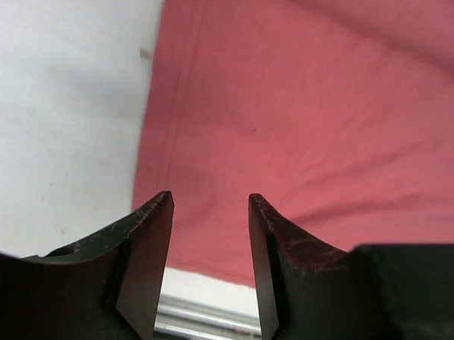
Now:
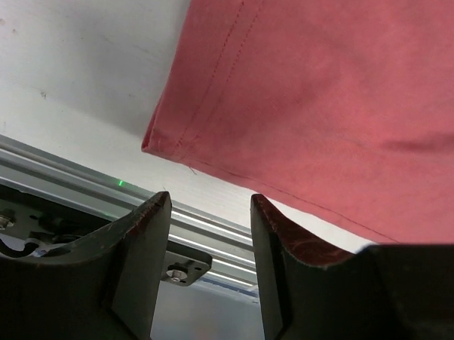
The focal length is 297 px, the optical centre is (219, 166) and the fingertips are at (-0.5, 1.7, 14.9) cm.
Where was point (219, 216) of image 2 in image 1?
[195, 301]
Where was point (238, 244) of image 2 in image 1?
[212, 326]
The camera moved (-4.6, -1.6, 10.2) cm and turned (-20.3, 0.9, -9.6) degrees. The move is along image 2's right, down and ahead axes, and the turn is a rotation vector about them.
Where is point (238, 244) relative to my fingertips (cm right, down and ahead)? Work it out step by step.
In image 1: (212, 326)
Lens distortion: small
Corrected for the turn = (212, 326) rotated by (20.3, -0.9, 9.6) degrees = (193, 205)
Shift in x = 193 − 238 = -45 px
Pixels from centre = 193 − 219 = -26 px
Depth = (focal length × move right − pixels from centre × move ahead) / shift = (297 × (-4.6) − (-26) × 10.2) / (-45) = (-1366.2 − (-265.2)) / (-45) = -1101 / (-45) = 24.5 cm
Right of the camera = (x − centre x) × depth / focal length = (238 − 219) × 24.5 / 297 = 1.6 cm
Down from the camera = (y − centre y) × depth / focal length = (244 − 166) × 24.5 / 297 = 6.4 cm
From the fingertips = (right, down, depth) − fingertips = (1.6, 6.4, 24.5) − (-0.5, 1.7, 14.9) = (2.1, 4.7, 9.6) cm
Between the fingers? no
